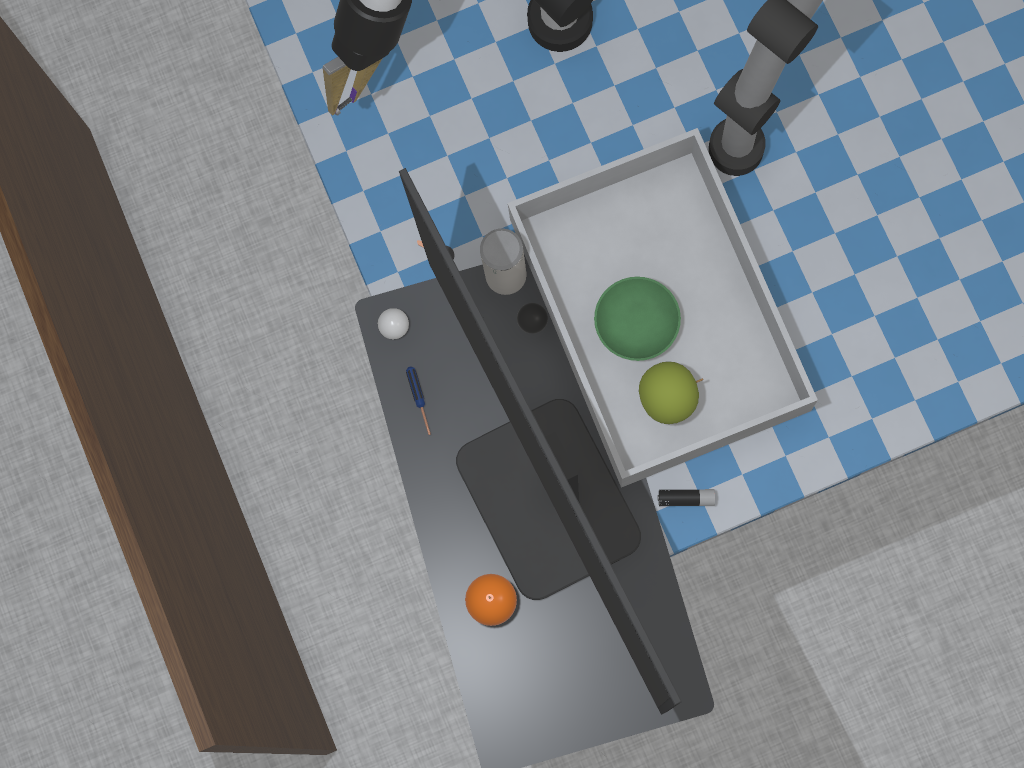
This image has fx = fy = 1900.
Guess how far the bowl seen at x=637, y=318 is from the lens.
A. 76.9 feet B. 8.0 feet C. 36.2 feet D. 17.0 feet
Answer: B
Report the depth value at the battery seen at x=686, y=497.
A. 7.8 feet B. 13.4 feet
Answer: A
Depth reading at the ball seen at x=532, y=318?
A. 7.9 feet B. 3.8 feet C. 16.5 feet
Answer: A
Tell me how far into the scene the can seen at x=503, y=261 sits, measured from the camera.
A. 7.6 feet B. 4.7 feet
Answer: A
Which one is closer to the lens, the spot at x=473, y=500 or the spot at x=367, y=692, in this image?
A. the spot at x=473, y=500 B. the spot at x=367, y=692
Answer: A
